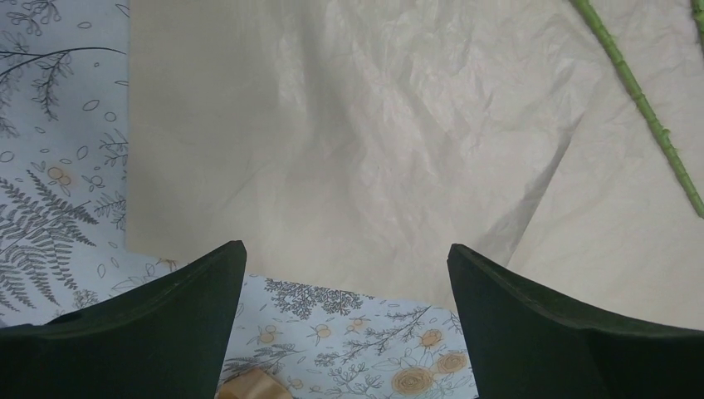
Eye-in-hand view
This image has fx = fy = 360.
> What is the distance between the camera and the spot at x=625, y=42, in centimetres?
21.0 centimeters
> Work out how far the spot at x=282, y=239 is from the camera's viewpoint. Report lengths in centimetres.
25.5 centimeters
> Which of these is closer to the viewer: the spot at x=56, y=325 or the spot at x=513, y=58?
the spot at x=56, y=325
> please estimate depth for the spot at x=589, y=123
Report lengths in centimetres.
22.9 centimeters
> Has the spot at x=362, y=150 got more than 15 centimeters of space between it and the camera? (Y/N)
Y
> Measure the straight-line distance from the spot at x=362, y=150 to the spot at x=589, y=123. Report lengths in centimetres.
14.8 centimeters
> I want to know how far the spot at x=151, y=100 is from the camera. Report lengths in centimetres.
20.8 centimeters
